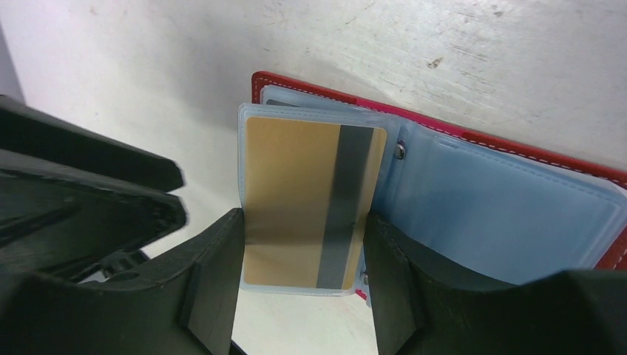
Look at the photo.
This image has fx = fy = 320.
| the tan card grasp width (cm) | 5 |
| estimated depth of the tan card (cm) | 14 |
